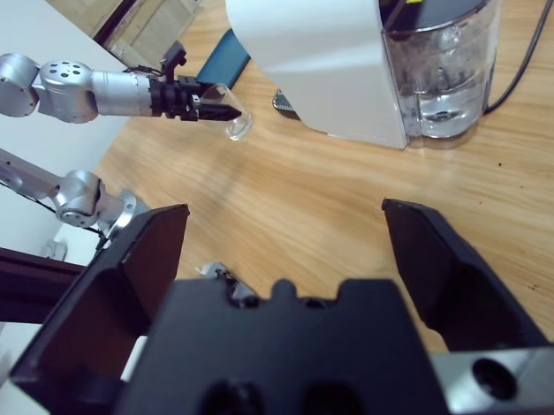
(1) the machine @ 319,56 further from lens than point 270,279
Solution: Nope.
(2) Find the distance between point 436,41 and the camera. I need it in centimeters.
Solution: The depth is 20.0 centimeters.
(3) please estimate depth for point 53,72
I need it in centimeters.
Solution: Roughly 40.7 centimeters from the viewpoint.
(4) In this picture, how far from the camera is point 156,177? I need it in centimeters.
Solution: About 66.5 centimeters.
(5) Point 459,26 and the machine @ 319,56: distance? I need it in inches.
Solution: 5.0 inches
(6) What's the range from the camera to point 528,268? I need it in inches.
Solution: Estimated at 9.1 inches.
